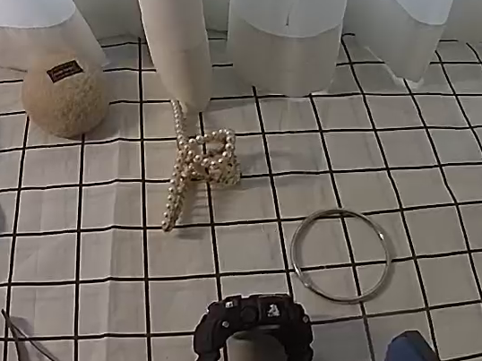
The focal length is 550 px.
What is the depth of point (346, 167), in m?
0.40
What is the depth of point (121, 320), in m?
0.34
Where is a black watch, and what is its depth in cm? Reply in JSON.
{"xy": [278, 316], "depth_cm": 29.0}
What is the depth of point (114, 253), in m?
0.37
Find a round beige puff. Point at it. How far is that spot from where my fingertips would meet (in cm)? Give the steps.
Where the fingertips would meet: at (169, 350), depth ~ 12.9 cm
Round beige puff: at (64, 94), depth ~ 39.9 cm
Forward = object depth - fingertip depth = 39.9 - 12.9 = 27.0 cm
Right of the fingertips ~ -7.5 cm
Down from the fingertips ~ -11.3 cm
Straight-line distance = sqrt(forward**2 + right**2 + down**2) = sqrt(27.0**2 + (-7.5)**2 + (-11.3)**2) = 30.2 cm
